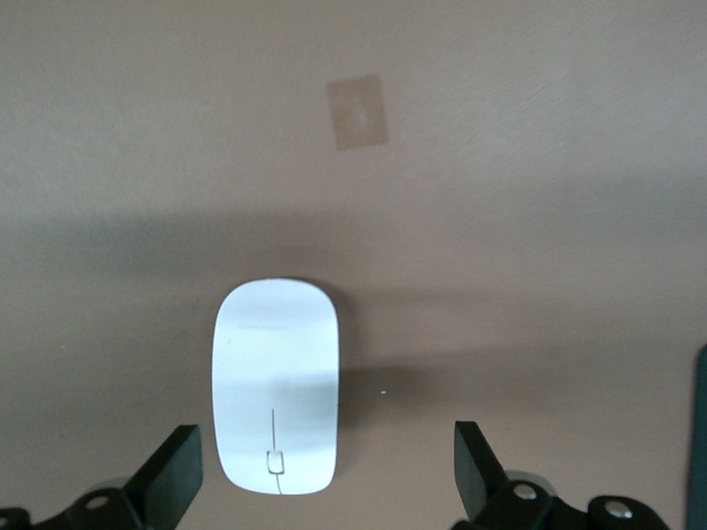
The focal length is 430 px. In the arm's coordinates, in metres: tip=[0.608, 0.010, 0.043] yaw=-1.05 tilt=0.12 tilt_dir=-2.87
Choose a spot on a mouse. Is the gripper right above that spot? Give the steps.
Mouse: at (276, 330)
Where the gripper would land: (336, 389)
Gap right in the image: about -0.028 m
Gap up in the image: about 0.028 m
Image right, in the arm's axes = (cos(yaw), sin(yaw)) = (cos(-1.05), sin(-1.05)) = (0.498, -0.867)
Image up, in the arm's axes = (-sin(yaw), cos(yaw)) = (0.867, 0.498)
Move = gap right * image right + gap up * image up = -0.028 * (0.498, -0.867) + 0.028 * (0.867, 0.498) = (0.010, 0.038) m
Target = tip + move = (0.608, 0.010) + (0.010, 0.038) = (0.618, 0.048) m
Length of the move = sqrt(0.010^2 + 0.038^2) = 0.039 m
Lined up (within 0.02 m)? 0.039 >= 0.02, so no
